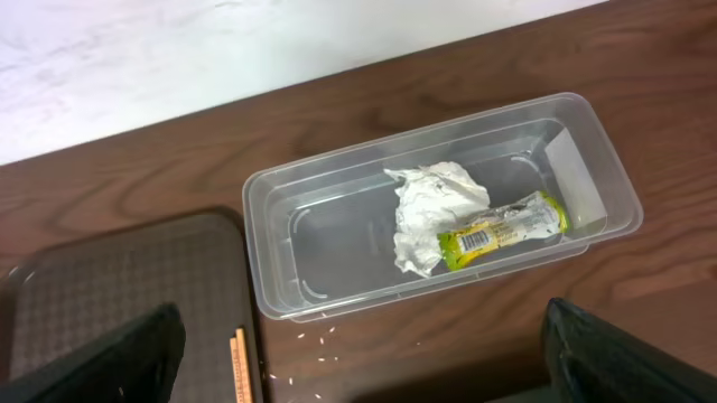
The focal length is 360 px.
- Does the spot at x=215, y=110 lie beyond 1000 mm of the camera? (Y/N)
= N
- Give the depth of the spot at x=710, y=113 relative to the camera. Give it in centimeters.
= 40.7
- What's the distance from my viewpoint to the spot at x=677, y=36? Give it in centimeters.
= 44.1
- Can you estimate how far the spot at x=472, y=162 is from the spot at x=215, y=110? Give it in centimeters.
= 33.4
